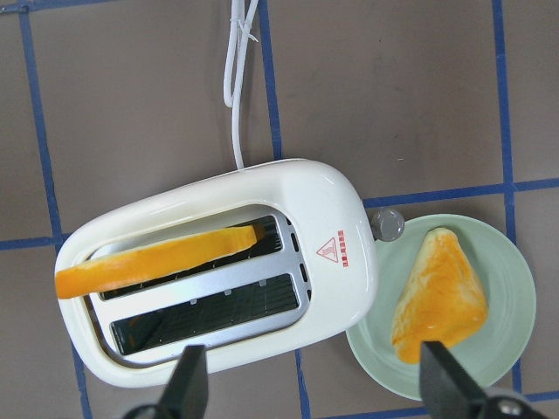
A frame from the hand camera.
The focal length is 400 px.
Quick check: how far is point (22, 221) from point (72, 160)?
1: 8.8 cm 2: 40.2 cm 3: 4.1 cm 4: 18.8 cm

1: 8.8 cm

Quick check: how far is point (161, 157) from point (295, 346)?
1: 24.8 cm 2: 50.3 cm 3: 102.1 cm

1: 24.8 cm

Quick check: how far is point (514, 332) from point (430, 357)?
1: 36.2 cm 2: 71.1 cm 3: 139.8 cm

1: 36.2 cm

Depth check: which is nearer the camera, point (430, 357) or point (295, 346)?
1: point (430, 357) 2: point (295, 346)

1: point (430, 357)

